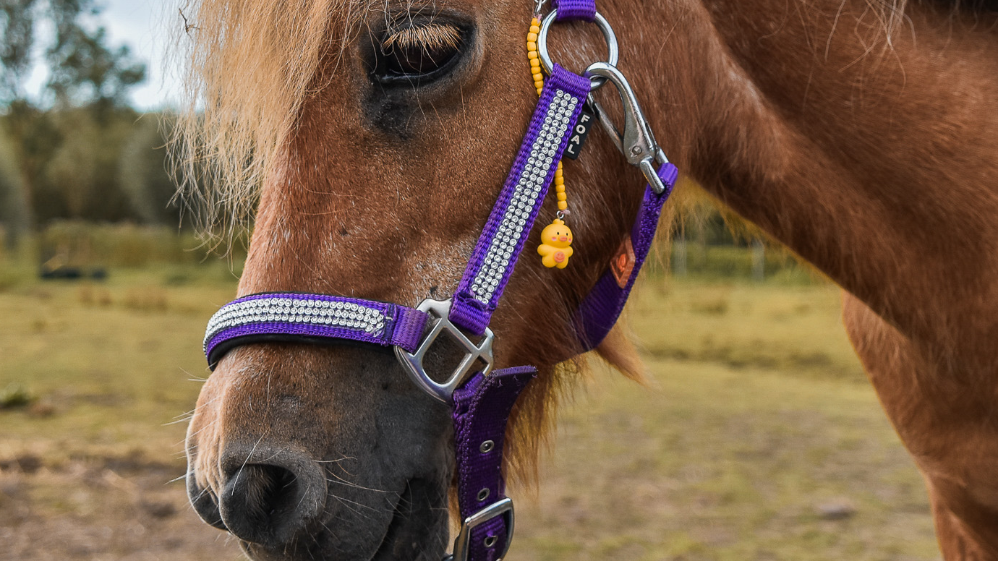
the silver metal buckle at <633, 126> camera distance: 49.2 centimetres
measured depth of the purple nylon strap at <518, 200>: 46.3 centimetres
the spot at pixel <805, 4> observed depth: 55.7 centimetres
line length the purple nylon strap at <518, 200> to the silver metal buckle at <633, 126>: 7.2 centimetres
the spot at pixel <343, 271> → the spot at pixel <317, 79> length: 9.0 centimetres
